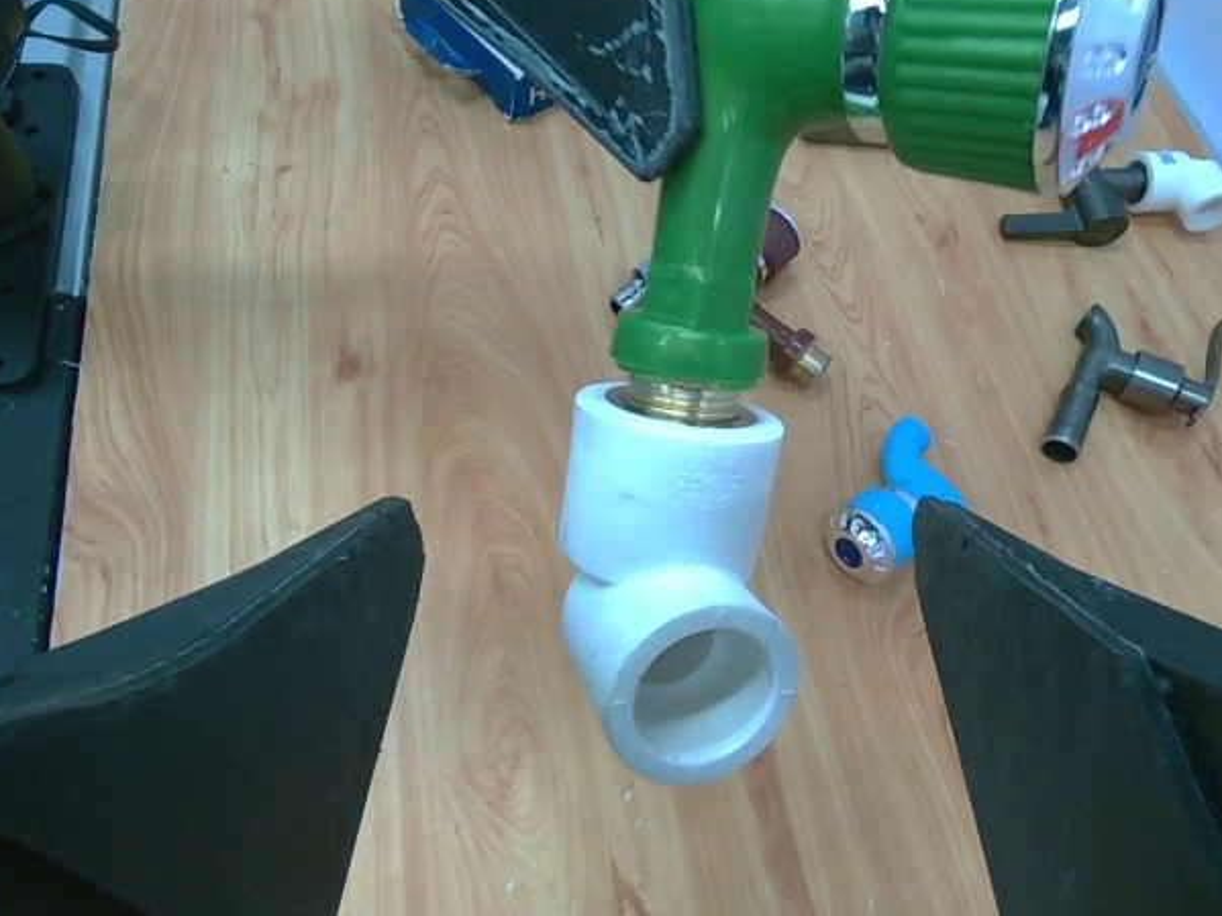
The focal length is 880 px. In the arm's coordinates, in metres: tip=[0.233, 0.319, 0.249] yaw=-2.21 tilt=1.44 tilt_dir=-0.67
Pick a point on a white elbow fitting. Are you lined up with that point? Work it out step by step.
White elbow fitting: at (680, 645)
Where the gripper would land if lowered straight down: (639, 526)
Offset right in the image ≈ 0.007 m
Offset up in the image ≈ -0.020 m
Image right, in the arm's axes = (cos(yaw), sin(yaw)) = (cos(-2.21), sin(-2.21)) = (-0.597, -0.803)
Image up, in the arm's axes = (-sin(yaw), cos(yaw)) = (0.803, -0.597)
Move = offset right × image right + offset up × image up = 0.007 × (-0.597, -0.803) + (-0.020) × (0.803, -0.597) = (-0.020, 0.006) m
Target = tip + move = (0.233, 0.319) + (-0.020, 0.006) = (0.213, 0.325) m
Length of the move = √((-0.020)² + 0.006²) = 0.021 m
Lined up (within 0.02 m)? 0.021 ≥ 0.02, so no
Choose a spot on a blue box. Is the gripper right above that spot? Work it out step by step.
Blue box: at (519, 109)
Where the gripper would land if lowered straight down: (639, 526)
Offset right in the image ≈ -0.043 m
Offset up in the image ≈ 0.359 m
Image right, in the arm's axes = (cos(yaw), sin(yaw)) = (cos(-2.21), sin(-2.21)) = (-0.597, -0.803)
Image up, in the arm's axes = (-sin(yaw), cos(yaw)) = (0.803, -0.597)
Move = offset right × image right + offset up × image up = -0.043 × (-0.597, -0.803) + 0.359 × (0.803, -0.597) = (0.314, -0.180) m
Target = tip + move = (0.233, 0.319) + (0.314, -0.180) = (0.547, 0.139) m
Length of the move = √(0.314² + (-0.180)²) = 0.362 m
Lined up (within 0.02 m)? 0.362 ≥ 0.02, so no
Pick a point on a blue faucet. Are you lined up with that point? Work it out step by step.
Blue faucet: at (866, 533)
Where the gripper would land if lowered straight down: (639, 526)
Offset right in the image ≈ 0.132 m
Offset up in the image ≈ 0.099 m
Image right, in the arm's axes = (cos(yaw), sin(yaw)) = (cos(-2.21), sin(-2.21)) = (-0.597, -0.803)
Image up, in the arm's axes = (-sin(yaw), cos(yaw)) = (0.803, -0.597)
Move = offset right × image right + offset up × image up = 0.132 × (-0.597, -0.803) + 0.099 × (0.803, -0.597) = (0.001, -0.165) m
Target = tip + move = (0.233, 0.319) + (0.001, -0.165) = (0.234, 0.154) m
Length of the move = √(0.001² + (-0.165)²) = 0.165 m
Lined up (within 0.02 m)? 0.165 ≥ 0.02, so no
